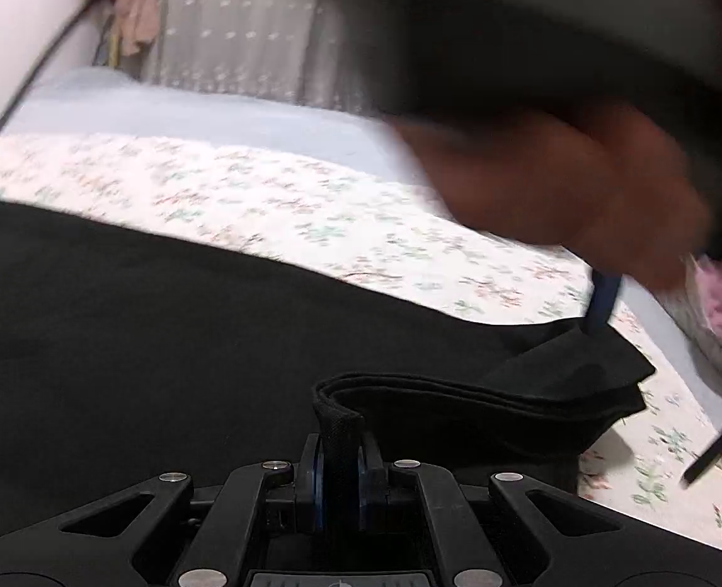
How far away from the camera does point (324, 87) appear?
214.4 centimetres

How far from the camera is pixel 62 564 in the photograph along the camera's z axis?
0.049 m

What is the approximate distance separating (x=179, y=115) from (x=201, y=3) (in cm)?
162.7

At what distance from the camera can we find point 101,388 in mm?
182

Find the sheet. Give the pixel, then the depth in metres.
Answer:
(278, 197), 0.466 metres

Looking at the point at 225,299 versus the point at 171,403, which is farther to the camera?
the point at 225,299

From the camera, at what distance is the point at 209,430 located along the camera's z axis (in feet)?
0.595

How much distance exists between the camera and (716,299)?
317 mm

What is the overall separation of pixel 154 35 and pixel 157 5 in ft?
0.562

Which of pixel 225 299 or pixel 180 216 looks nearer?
pixel 225 299

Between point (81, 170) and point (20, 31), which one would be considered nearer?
point (81, 170)

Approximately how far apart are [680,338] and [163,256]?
0.448 m

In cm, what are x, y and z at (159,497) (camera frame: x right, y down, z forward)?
(-3.7, 3.7, 7.5)

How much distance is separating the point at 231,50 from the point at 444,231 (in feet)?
6.905

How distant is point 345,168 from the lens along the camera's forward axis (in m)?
0.633

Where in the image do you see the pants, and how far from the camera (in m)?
[152,335], 0.220 m

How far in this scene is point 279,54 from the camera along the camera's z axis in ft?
6.833

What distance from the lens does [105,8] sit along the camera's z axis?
6.241ft

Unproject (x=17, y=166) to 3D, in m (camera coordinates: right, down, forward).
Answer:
(-0.423, -0.169, 0.460)
